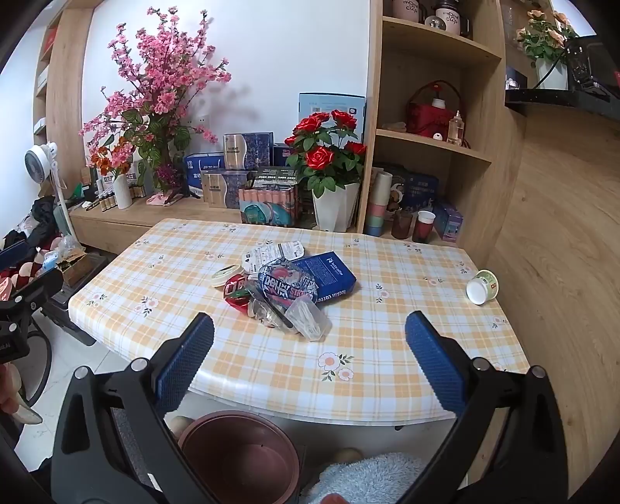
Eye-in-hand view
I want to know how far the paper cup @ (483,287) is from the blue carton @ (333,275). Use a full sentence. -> Measured point to point, the paper cup @ (483,287) and the blue carton @ (333,275) are 0.391 meters apart.
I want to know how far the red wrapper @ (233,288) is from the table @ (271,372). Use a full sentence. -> Measured point to point, the red wrapper @ (233,288) and the table @ (271,372) are 0.197 meters apart.
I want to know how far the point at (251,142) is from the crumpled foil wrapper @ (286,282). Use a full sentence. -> Measured point to point, the point at (251,142) and the crumpled foil wrapper @ (286,282) are 0.685 meters apart.
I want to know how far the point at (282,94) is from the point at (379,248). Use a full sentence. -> Measured point to point, the point at (282,94) and the point at (379,248) are 0.794 meters apart.
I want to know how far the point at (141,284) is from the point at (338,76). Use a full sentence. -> Measured point to point, the point at (141,284) and the point at (338,76) are 1.066 meters apart.
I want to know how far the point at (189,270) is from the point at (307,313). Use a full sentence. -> Measured point to point, the point at (189,270) and the point at (307,313) are 0.364 meters apart.
